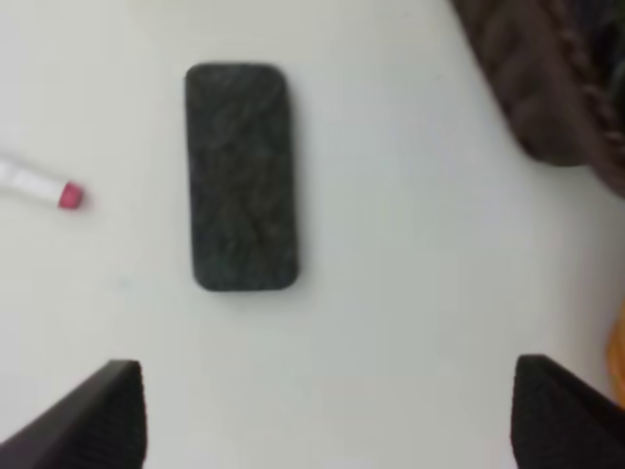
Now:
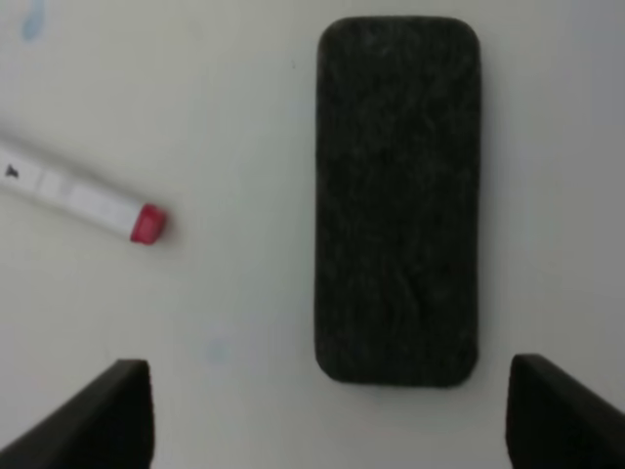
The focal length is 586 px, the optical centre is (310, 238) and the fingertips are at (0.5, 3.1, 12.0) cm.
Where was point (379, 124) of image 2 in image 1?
[226, 127]
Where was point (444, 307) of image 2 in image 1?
[275, 238]
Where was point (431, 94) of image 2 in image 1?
[258, 108]
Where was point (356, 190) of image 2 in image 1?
[213, 169]
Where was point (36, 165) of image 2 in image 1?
out of view
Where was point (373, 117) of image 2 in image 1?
[222, 123]
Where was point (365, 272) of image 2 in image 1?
[223, 219]
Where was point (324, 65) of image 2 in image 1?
[189, 91]
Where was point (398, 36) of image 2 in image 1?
[235, 74]
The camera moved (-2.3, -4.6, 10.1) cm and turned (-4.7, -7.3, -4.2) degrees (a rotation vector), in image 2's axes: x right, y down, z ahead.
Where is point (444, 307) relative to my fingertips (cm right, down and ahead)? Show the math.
Match in image 1: (275, 238)
Lens distortion: small
With the camera's turn undone = (275, 238) rotated by (4.7, 7.3, 4.2) degrees = (352, 190)
Parallax in y = 190 - 307 = -117 px
Pixels from centre = 190 - 238 = -48 px
Depth = (focal length × move down - pixels from centre × move ahead) / parallax = (586 × (-4.6) - (-48) × 10.1) / (-117) = (-2695.6 - (-484.8)) / (-117) = -2210.8 / (-117) = 18.9 cm
Right of the camera = (x - centre x) × depth / focal length = (444 - 310) × 18.9 / 586 = 4.3 cm
Down from the camera = (y - centre y) × depth / focal length = (307 - 238) × 18.9 / 586 = 2.2 cm
From the fingertips = (right, down, depth) - fingertips = (4.3, 2.2, 18.9) - (0.5, 3.1, 12.0) = (3.8, -0.9, 6.9) cm
Is that point where the fingertips would close? no
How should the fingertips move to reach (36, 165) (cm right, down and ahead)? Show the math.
Match in image 1: out of view, so can't triangulate
Depth ≈ 18.7 cm
Right of the camera = (x - centre x) × depth / focal length = (36 - 310) × 18.7 / 586 = -8.7 cm
Down from the camera = (y - centre y) × depth / focal length = (165 - 238) × 18.7 / 586 = -2.3 cm
From the fingertips = (right, down, depth) - fingertips = (-8.7, -2.3, 18.7) - (0.5, 3.1, 12.0) = (-9.2, -5.4, 6.7) cm
Is that point where the fingertips would close? no
